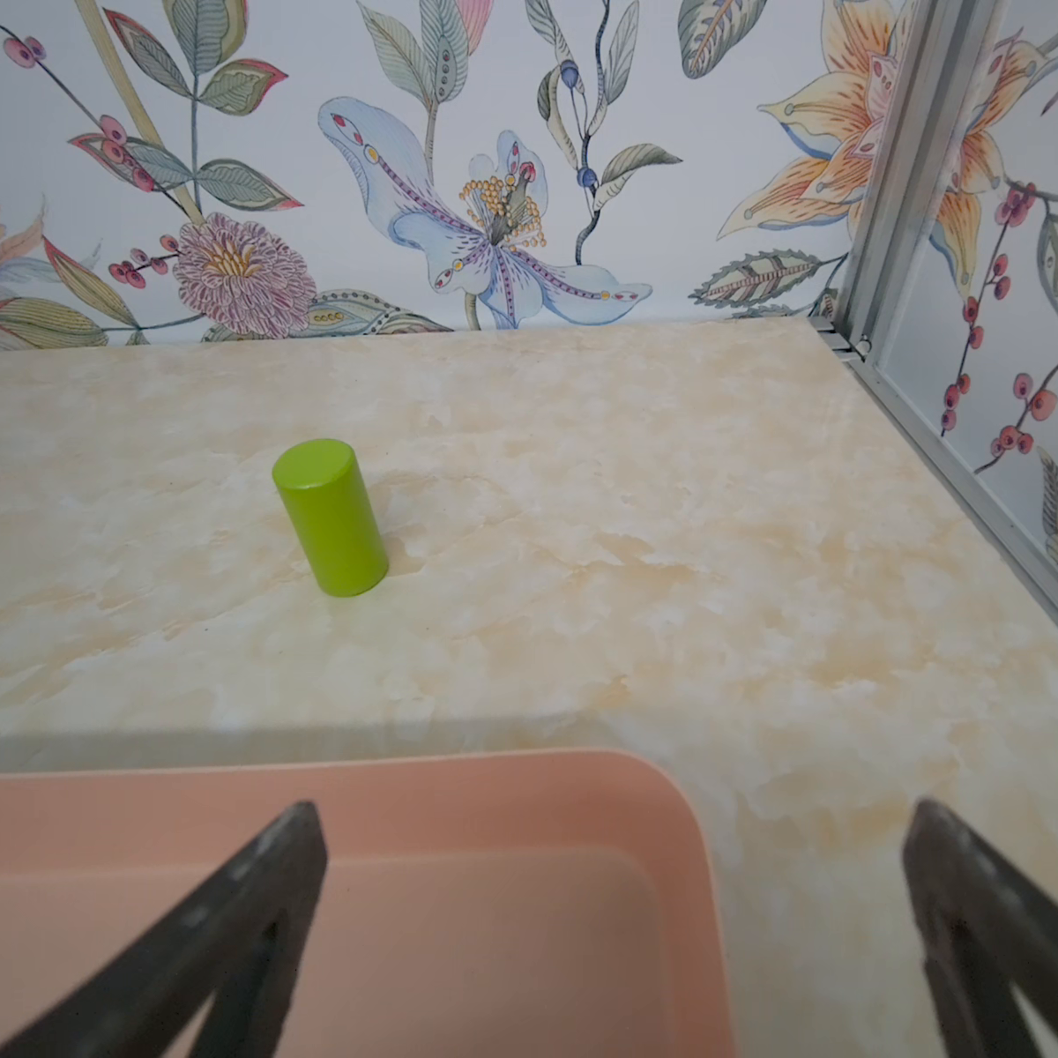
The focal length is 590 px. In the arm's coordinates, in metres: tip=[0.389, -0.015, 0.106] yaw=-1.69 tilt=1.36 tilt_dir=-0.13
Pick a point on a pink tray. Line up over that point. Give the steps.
Pink tray: pixel (517, 927)
Spot straight below the gripper: (608, 1015)
Gap right in the picture ~ -0.025 m
Gap up in the picture ~ 0.018 m
Picture right, in the arm's axes = (cos(yaw), sin(yaw)) = (cos(-1.69), sin(-1.69)) = (-0.119, -0.993)
Picture up, in the arm's axes = (-sin(yaw), cos(yaw)) = (0.993, -0.119)
Move = gap right * picture right + gap up * picture up = -0.025 * (-0.119, -0.993) + 0.018 * (0.993, -0.119) = (0.021, 0.023) m
New position = tip + move = (0.389, -0.015) + (0.021, 0.023) = (0.410, 0.008) m
Distance to move = sqrt(0.021**2 + 0.023**2) = 0.031 m
Lined up before the move (within 0.02 m)? 0.031 >= 0.02, so no
